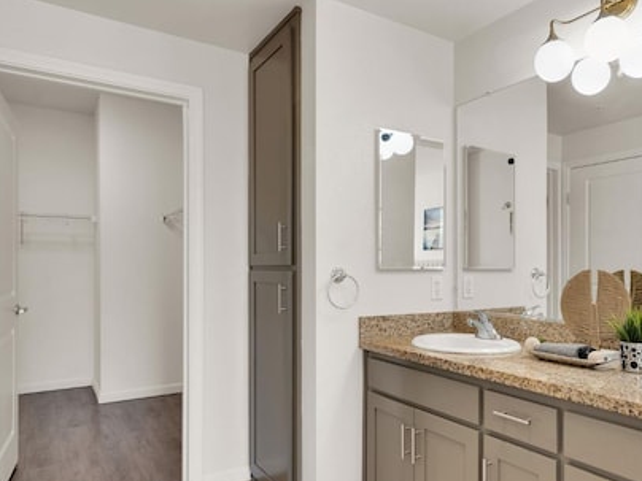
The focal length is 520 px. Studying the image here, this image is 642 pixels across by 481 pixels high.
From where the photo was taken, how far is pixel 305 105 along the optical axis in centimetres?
239

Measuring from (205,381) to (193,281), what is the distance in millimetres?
541

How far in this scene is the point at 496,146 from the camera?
248cm

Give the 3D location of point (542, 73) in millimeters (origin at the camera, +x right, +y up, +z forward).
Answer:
(903, 680, 2041)

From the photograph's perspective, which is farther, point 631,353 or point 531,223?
point 531,223

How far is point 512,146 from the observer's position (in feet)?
7.86

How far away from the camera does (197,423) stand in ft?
9.25

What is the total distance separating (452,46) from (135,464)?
9.87 ft

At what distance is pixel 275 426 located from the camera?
262cm

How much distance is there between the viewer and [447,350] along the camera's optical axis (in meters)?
1.98

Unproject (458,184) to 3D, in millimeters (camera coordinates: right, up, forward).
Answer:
(718, 290, 2649)

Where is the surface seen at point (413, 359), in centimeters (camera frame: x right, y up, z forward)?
(37, -47, 201)

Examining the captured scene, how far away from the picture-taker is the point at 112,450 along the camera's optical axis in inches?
138

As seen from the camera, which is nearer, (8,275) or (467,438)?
(467,438)

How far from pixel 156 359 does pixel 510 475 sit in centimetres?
393

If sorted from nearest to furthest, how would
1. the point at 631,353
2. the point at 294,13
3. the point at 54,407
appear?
the point at 631,353
the point at 294,13
the point at 54,407

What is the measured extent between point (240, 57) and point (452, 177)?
53.5 inches

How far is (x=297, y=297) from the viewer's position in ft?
7.93

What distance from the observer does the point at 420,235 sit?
2534 mm

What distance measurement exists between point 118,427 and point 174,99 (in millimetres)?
2449

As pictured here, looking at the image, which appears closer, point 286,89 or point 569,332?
point 569,332

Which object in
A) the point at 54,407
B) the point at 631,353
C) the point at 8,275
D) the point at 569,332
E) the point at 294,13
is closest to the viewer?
the point at 631,353

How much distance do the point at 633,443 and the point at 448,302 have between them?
1444 mm
